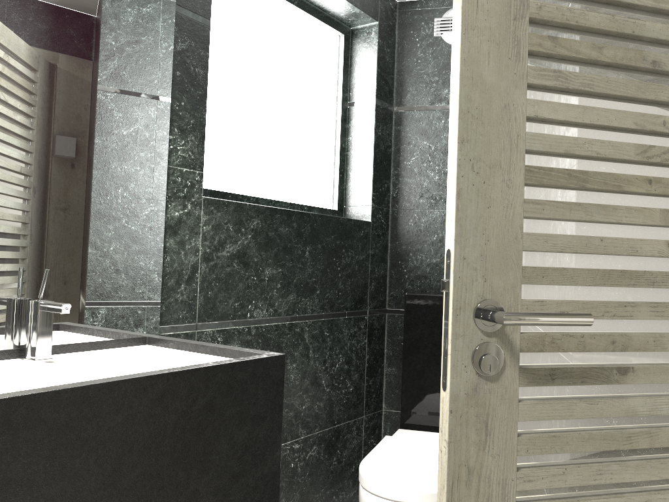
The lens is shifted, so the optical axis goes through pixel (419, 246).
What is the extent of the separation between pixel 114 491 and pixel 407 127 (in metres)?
2.36

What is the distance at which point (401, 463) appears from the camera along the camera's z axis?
225cm

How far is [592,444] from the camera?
1.14 meters

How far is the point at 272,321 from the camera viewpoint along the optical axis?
241 cm

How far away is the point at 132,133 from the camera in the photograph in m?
1.82

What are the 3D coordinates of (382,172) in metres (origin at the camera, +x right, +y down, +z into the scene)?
(-0.20, -0.40, 3.10)

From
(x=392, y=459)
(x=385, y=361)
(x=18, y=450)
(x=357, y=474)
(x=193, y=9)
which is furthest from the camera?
(x=385, y=361)

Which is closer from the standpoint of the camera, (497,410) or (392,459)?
(497,410)

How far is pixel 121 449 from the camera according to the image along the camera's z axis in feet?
3.94

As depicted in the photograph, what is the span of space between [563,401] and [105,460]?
0.94m

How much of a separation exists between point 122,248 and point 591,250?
4.70 feet

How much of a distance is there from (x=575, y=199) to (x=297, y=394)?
180cm

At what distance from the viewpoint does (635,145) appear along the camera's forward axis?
1181 millimetres

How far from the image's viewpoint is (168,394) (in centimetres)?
129

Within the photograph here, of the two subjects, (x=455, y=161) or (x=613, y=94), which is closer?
(x=455, y=161)

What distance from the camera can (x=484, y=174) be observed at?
1.09 m

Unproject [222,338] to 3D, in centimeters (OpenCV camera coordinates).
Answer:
(-76, 35, 219)

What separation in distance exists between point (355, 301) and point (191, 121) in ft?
4.01

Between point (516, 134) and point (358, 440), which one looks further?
point (358, 440)

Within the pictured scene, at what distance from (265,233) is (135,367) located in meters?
0.81

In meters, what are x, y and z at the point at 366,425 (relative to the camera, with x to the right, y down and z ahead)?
(-0.28, 0.94, 3.00)

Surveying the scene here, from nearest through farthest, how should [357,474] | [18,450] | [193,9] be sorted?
1. [18,450]
2. [193,9]
3. [357,474]

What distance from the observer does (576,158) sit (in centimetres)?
117
